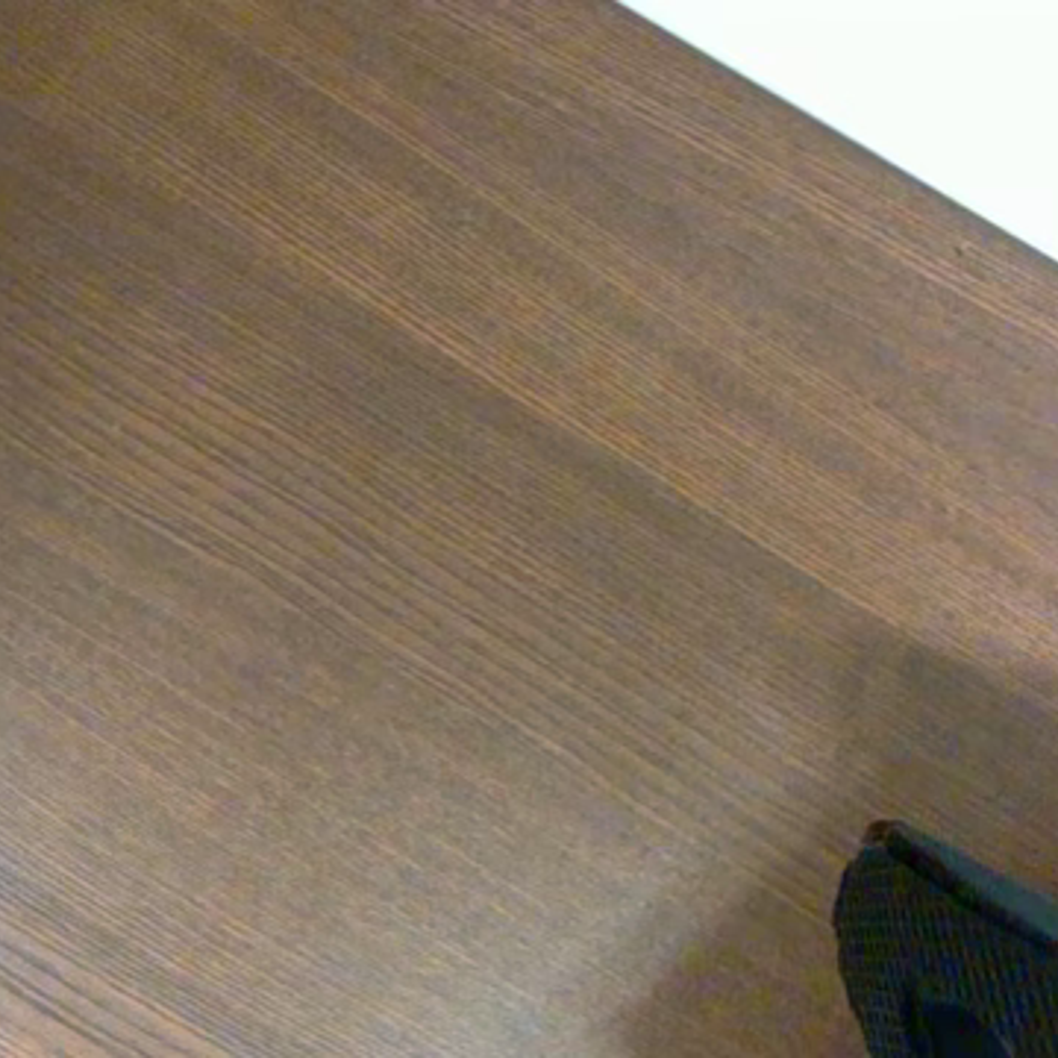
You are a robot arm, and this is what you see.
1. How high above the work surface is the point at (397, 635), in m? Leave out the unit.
0.000
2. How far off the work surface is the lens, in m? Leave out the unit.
0.344
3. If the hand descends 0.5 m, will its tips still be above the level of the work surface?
No
